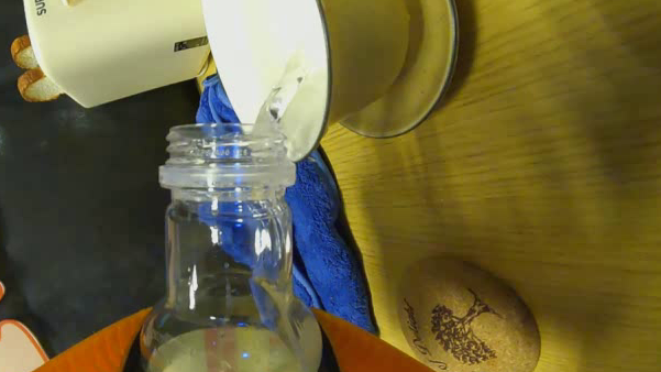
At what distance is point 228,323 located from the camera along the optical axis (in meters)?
0.09

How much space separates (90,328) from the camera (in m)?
0.34

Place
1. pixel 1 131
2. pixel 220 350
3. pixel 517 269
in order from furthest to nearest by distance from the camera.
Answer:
1. pixel 1 131
2. pixel 517 269
3. pixel 220 350

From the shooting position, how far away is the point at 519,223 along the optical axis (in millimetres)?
130

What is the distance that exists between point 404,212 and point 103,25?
24.2 cm

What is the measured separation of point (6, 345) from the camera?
25.8 cm

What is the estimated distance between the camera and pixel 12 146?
304 millimetres

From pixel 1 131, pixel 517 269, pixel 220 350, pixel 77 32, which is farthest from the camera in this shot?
pixel 1 131

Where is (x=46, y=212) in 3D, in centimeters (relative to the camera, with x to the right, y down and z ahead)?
(-34.2, 4.3, 32.7)

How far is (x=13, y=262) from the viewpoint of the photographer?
0.29 metres

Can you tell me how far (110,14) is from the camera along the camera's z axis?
0.602 ft

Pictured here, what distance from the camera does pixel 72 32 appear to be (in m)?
0.17

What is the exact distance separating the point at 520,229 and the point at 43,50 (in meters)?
0.30

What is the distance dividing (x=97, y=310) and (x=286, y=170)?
0.42 m

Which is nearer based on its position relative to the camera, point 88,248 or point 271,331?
point 271,331

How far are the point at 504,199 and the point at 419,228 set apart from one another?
0.06m

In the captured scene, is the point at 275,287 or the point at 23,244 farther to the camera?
the point at 23,244

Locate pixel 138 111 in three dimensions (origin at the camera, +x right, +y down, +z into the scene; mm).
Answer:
(-247, -112, 399)

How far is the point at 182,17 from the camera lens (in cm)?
21.3

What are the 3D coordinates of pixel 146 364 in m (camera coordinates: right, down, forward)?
(-0.052, 0.064, 0.084)

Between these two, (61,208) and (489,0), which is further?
(61,208)

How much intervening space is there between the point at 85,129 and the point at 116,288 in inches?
9.51

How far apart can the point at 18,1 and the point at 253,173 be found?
49.5 centimetres
